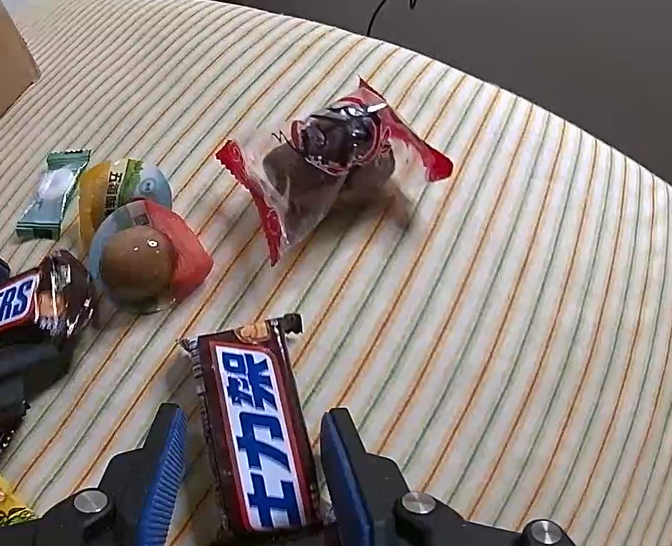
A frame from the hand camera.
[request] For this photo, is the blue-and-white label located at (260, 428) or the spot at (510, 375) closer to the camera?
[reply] the blue-and-white label located at (260, 428)
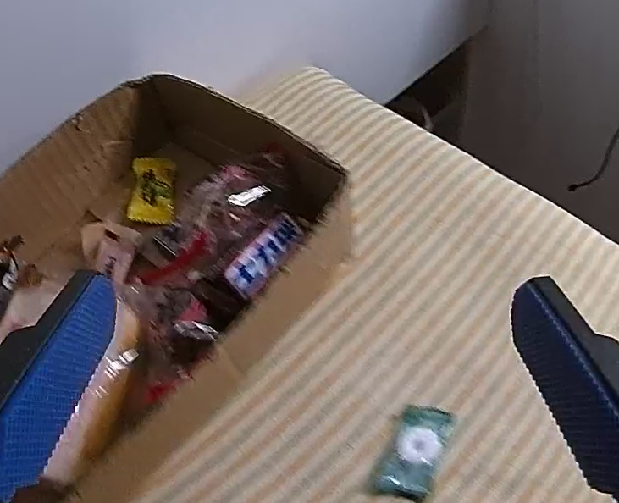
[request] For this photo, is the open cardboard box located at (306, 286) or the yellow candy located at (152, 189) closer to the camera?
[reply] the open cardboard box
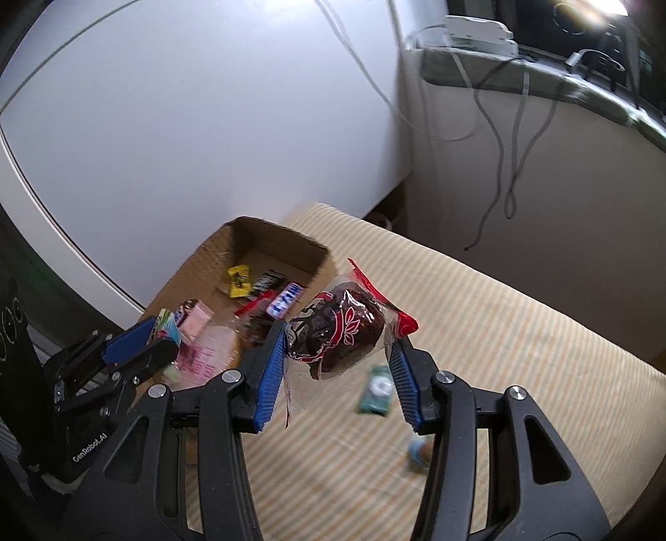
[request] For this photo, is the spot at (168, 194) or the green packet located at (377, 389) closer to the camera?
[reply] the green packet located at (377, 389)
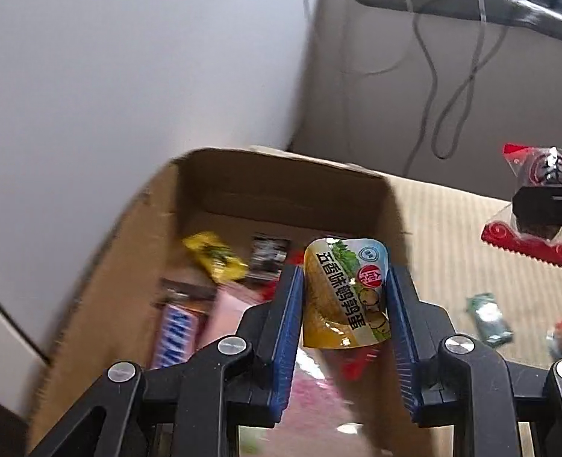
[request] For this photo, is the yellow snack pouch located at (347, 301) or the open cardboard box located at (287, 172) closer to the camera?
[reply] the yellow snack pouch
